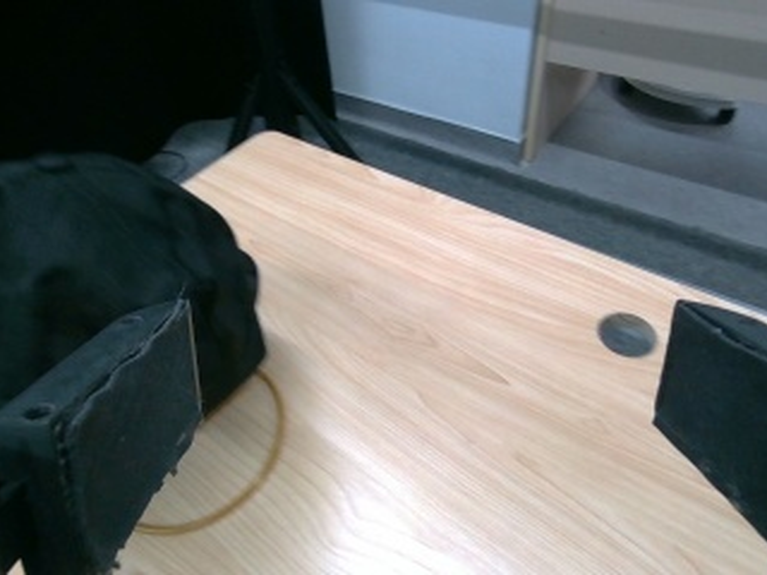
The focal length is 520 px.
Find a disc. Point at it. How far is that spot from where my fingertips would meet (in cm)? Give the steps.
Where the fingertips would meet: at (423, 317), depth: about 11.2 cm
Disc: at (626, 334), depth: about 46.4 cm
Ahead = object depth - fingertip depth = 46.4 - 11.2 = 35.2 cm
Right of the fingertips: about 20.9 cm
Down from the fingertips: about 3.6 cm
Straight-line distance = sqrt(ahead^2 + right^2 + down^2) = sqrt(35.2^2 + 20.9^2 + 3.6^2) = 41.1 cm
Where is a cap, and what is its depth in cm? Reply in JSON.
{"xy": [56, 276], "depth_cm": 22.7}
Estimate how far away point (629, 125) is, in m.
1.715
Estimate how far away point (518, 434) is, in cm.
40.7
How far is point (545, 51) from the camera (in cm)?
139.7
